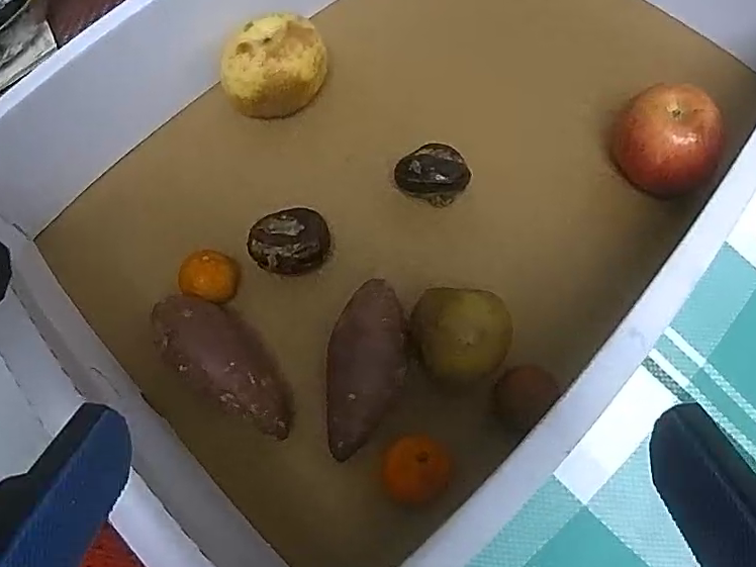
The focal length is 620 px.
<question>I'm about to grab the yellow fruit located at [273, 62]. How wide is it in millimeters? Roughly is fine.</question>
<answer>Around 65 millimeters</answer>
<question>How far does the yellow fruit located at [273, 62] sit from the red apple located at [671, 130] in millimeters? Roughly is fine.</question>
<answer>Around 226 millimeters</answer>
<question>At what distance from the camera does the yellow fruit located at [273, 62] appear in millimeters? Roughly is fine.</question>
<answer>Around 344 millimeters</answer>
